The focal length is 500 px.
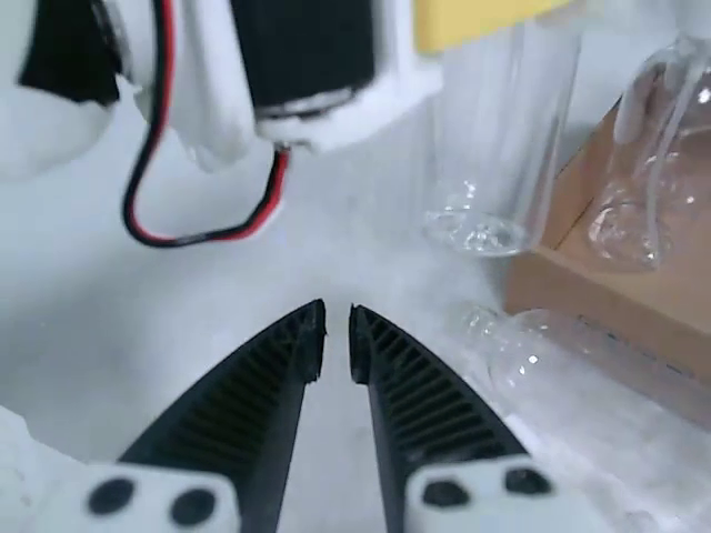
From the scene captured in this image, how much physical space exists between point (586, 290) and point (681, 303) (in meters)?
0.064

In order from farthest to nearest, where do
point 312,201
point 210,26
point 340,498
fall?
point 312,201
point 340,498
point 210,26

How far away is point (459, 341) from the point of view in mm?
243

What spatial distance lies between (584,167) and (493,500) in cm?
22.3

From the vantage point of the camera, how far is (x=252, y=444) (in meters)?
0.091

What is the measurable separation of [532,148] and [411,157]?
0.261ft

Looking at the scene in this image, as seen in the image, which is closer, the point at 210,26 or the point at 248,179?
the point at 210,26

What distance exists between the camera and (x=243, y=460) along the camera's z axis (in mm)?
87

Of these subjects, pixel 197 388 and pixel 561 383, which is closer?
pixel 197 388

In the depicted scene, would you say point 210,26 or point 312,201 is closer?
point 210,26

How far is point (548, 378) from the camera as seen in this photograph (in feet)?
0.738

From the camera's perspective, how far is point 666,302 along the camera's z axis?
9.35 inches

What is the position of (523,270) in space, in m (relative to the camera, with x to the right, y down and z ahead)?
(0.069, 0.001, 0.221)

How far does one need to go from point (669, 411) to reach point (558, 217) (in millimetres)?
105

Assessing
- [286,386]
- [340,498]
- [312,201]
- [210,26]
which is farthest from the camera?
[312,201]

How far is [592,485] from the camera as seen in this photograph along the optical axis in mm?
195

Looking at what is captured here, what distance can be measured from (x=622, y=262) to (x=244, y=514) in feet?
0.777

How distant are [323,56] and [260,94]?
0.013 m

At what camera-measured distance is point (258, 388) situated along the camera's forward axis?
0.343 feet

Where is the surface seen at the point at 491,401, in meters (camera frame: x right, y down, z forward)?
(0.055, 0.059, 0.221)

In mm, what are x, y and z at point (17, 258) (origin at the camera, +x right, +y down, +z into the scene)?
(-233, -6, 336)

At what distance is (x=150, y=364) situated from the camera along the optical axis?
10.27 inches

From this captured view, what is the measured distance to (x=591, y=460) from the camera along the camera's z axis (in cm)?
20.0
